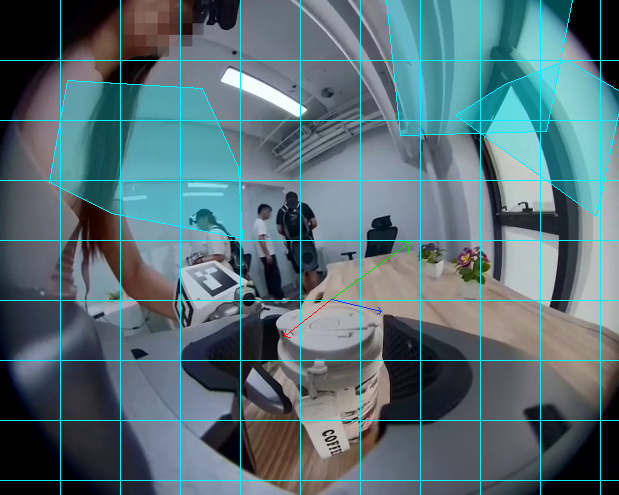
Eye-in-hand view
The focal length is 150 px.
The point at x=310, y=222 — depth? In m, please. Approximately 2.2m.
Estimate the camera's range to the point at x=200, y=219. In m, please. Approximately 1.3m.
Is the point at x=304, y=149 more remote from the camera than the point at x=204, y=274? Yep.
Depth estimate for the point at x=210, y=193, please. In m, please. Approximately 2.3m.
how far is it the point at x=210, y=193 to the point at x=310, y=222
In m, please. Approximately 2.0m.
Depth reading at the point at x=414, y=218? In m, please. Approximately 2.2m.
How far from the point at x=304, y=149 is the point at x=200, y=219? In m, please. Approximately 2.5m.
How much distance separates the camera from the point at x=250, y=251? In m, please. Approximately 2.9m.
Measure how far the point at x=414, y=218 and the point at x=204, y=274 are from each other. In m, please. Approximately 2.8m.
